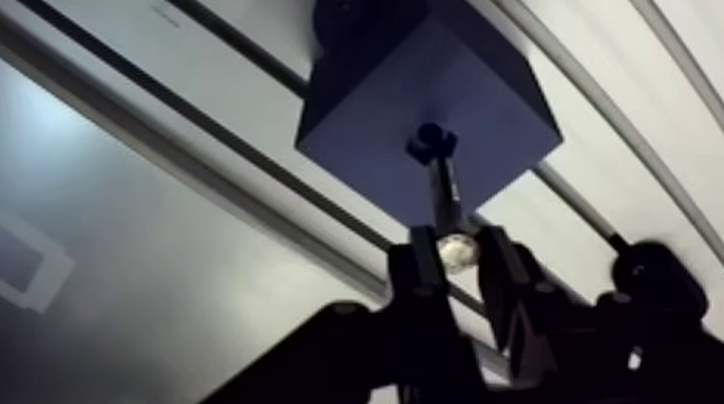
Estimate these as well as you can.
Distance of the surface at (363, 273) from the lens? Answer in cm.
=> 37.0
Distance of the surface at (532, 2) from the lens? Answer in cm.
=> 25.5
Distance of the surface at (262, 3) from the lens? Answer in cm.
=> 26.1
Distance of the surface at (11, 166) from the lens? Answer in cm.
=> 30.8
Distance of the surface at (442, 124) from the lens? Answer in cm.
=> 21.8
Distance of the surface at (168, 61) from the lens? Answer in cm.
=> 28.0
